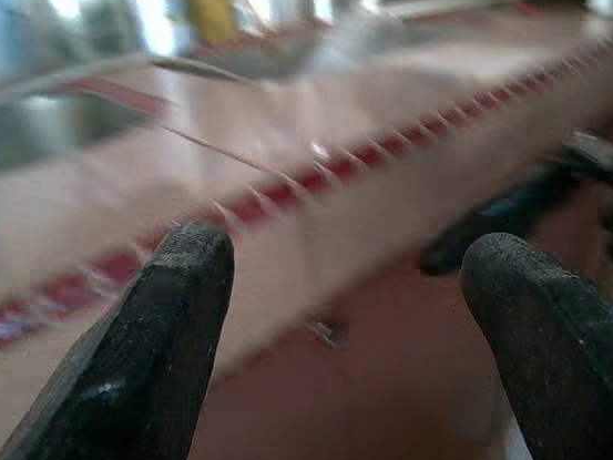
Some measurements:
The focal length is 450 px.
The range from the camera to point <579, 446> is 6.4 cm.
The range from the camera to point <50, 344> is 16.7 cm.
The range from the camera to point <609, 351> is 6.1 cm.
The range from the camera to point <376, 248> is 27.7 cm.
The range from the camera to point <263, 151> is 24.4 cm.
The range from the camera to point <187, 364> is 7.1 cm.
